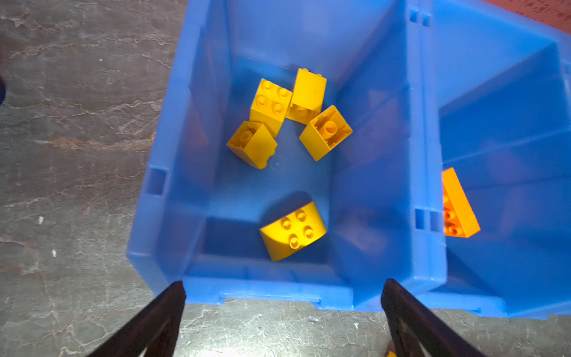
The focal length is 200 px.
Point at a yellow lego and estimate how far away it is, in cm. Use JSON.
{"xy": [286, 236], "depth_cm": 18.8}
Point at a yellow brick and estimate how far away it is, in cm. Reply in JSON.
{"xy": [272, 98], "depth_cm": 18.7}
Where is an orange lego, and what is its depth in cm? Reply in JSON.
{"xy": [461, 222], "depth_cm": 19.7}
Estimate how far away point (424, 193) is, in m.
0.12
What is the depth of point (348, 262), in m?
0.17
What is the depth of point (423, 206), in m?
0.12
